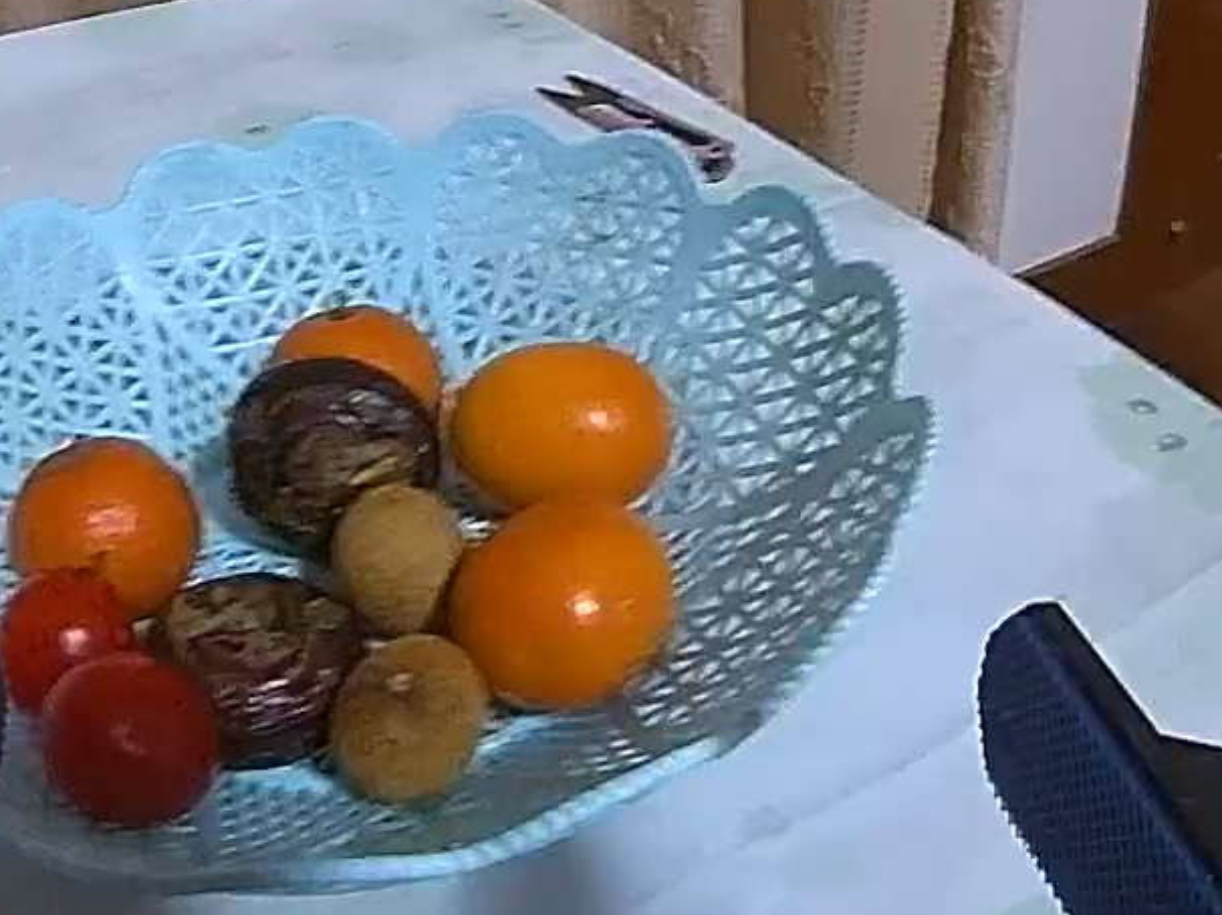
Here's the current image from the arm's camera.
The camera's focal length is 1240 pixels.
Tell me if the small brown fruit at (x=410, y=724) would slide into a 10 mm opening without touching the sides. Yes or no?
No.
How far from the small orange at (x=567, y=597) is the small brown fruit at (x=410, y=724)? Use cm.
It comes to 3.2 cm.
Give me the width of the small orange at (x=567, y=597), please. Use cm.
About 3.6 cm.
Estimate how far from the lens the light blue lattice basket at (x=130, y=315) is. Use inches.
That's 11.3 in.
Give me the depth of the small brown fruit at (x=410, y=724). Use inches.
Approximately 7.2 in.
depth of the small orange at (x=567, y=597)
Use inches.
About 7.6 in from the camera.
